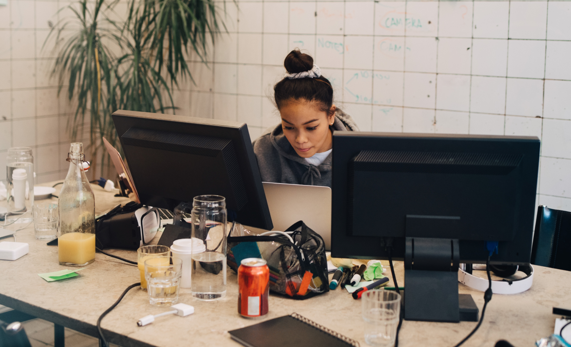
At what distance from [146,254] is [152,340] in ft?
0.98

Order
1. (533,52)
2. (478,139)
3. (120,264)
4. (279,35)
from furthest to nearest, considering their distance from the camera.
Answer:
(279,35), (533,52), (120,264), (478,139)

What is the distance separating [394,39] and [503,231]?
1.77m

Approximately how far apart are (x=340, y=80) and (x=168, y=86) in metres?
1.28

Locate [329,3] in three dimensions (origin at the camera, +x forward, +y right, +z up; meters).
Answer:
(2.88, 0.25, 0.95)

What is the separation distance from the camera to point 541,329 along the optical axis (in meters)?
1.14

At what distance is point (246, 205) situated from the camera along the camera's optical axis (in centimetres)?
140

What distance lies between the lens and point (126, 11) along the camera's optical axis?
353cm

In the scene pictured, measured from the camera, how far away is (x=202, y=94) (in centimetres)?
342

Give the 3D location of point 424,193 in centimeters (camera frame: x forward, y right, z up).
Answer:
(118, 32, -5)

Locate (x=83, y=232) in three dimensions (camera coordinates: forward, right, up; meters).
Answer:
(1.49, -0.59, -0.17)

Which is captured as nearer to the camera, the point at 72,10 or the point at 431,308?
the point at 431,308

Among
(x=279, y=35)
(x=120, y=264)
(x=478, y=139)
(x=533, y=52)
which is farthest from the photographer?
(x=279, y=35)

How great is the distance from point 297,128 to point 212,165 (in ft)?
2.26

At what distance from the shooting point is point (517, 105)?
253 centimetres

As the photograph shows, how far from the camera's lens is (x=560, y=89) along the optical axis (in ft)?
7.96

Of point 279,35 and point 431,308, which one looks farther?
point 279,35

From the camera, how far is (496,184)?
3.79 feet

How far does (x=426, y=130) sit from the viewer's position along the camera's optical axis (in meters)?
2.76

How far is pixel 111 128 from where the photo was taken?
3278 millimetres

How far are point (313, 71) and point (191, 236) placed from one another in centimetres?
89

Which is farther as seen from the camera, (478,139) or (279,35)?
(279,35)

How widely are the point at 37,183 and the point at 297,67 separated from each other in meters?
2.23
